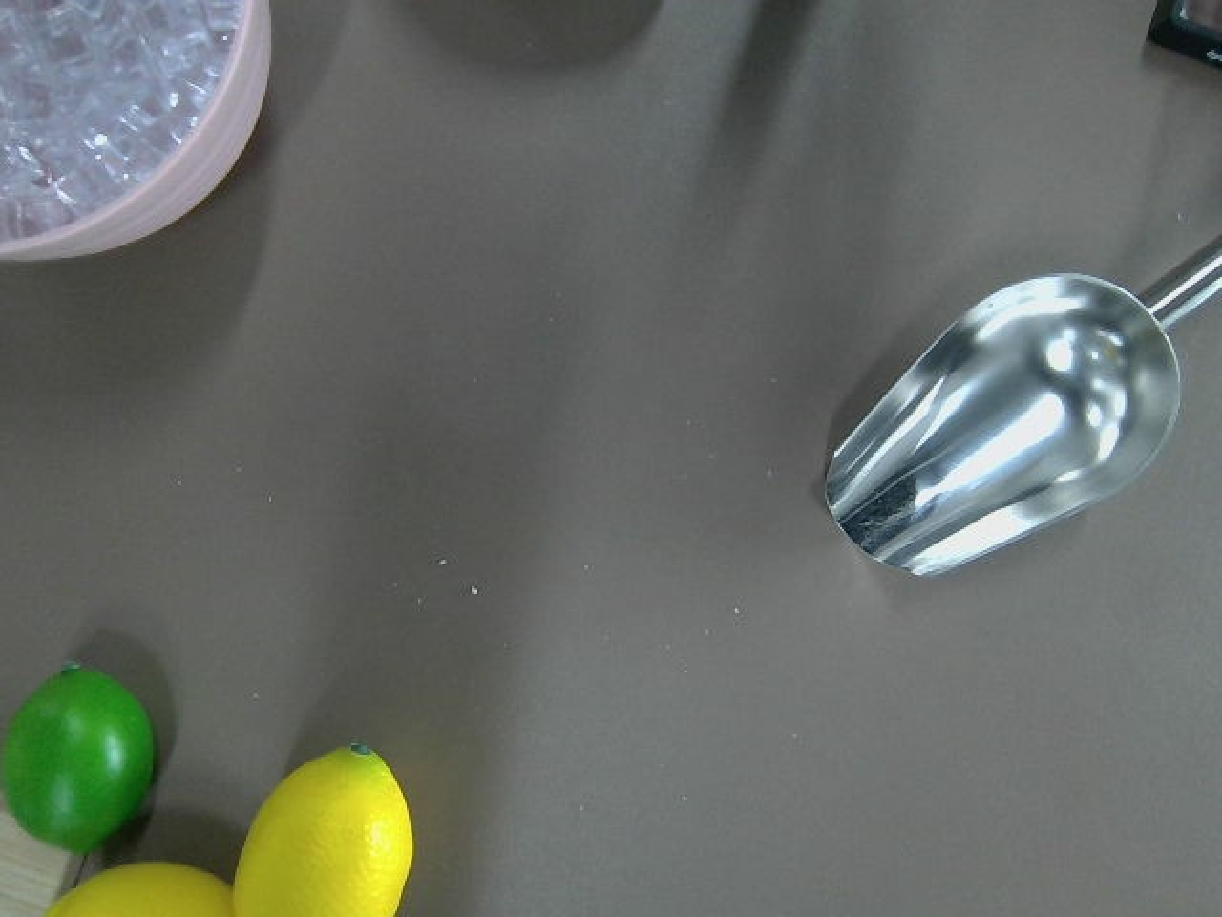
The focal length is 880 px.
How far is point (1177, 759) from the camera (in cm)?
39.8
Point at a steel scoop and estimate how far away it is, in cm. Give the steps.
Position in the image: (1012, 447)
Opposite edges: (987, 298), (1090, 505)
Apparent size = √((1090 - 987)² + (505 - 298)²) = 231 px
Actual size ≈ 9.9 cm
Distance from the camera = focal length · actual size / apparent size = 880 · 9.9 / 231 = 37.7 cm
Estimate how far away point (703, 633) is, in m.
0.40
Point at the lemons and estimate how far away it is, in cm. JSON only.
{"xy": [323, 843], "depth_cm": 34.3}
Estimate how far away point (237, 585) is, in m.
0.39
